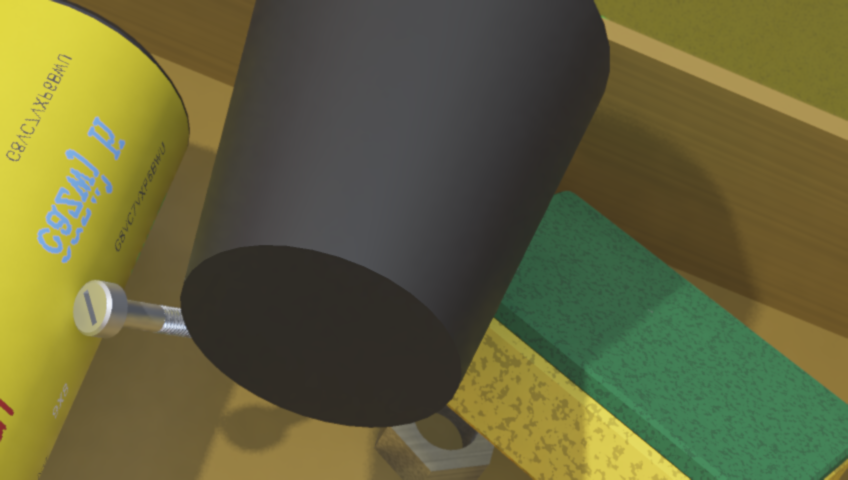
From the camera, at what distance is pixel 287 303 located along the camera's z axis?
321 mm

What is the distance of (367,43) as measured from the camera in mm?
331

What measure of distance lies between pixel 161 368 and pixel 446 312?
0.12 meters

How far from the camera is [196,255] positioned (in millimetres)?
323

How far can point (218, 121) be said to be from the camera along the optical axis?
452mm

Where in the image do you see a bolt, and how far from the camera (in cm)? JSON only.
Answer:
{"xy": [114, 312], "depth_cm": 34.6}

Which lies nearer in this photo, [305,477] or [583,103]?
[583,103]

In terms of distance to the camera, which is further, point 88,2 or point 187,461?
point 88,2

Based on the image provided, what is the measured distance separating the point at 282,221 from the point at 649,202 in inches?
6.48

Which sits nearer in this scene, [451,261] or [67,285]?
[451,261]

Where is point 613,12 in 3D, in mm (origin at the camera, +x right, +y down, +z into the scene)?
(175, -210, 1588)

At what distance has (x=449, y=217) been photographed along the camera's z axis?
1.046 ft

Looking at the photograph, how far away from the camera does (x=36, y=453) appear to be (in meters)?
0.34

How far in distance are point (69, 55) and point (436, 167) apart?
9.5 centimetres

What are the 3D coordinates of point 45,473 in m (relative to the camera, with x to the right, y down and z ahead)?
(-0.085, 0.053, 0.388)

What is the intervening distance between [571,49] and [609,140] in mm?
87

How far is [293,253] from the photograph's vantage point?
0.31 metres

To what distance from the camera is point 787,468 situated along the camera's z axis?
14.64 inches
